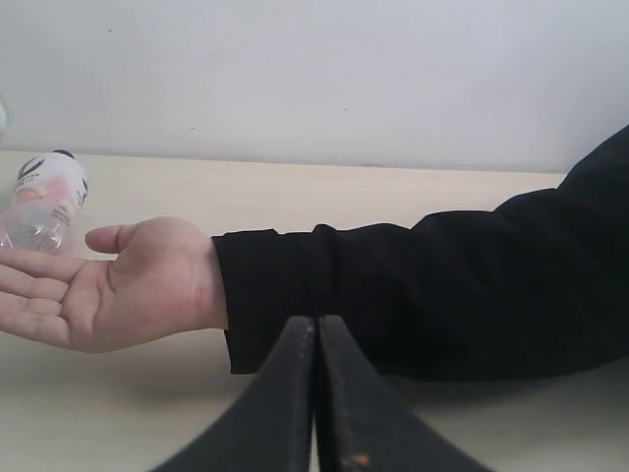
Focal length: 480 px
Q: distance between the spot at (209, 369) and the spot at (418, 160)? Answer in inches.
Just about 17.7 in.
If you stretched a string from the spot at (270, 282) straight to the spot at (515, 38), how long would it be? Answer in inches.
Estimated: 19.4 in.
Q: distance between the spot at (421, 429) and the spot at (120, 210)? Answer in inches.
~19.9 in
